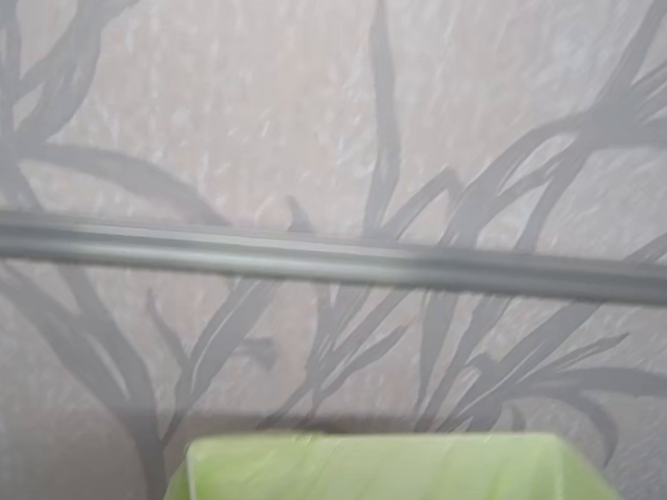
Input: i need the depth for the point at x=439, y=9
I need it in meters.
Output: 0.487 meters
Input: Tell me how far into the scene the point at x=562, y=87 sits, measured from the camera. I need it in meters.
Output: 0.536 meters
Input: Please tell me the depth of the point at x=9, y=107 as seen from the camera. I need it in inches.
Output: 16.8 inches
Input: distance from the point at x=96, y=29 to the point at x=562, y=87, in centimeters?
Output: 40.4 centimeters
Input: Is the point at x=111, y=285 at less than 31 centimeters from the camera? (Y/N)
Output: N
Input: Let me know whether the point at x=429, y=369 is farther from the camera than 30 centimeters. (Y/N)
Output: Y
